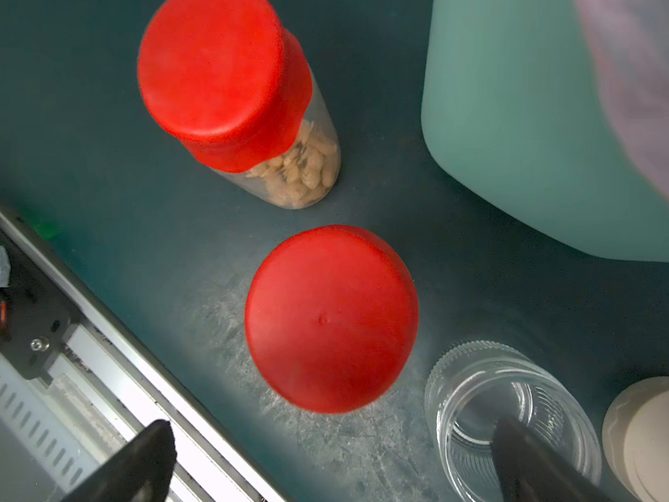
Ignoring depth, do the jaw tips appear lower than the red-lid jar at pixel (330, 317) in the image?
Yes
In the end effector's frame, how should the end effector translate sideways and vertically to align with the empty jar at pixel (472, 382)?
Right by 3.0 inches, then down by 2.1 inches
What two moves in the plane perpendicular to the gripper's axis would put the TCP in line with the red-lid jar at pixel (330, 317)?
Left by 0.0 inches, then up by 0.6 inches
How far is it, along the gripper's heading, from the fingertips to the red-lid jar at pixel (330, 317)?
1.3 inches
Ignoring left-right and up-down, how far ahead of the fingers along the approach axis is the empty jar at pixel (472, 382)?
2.7 inches
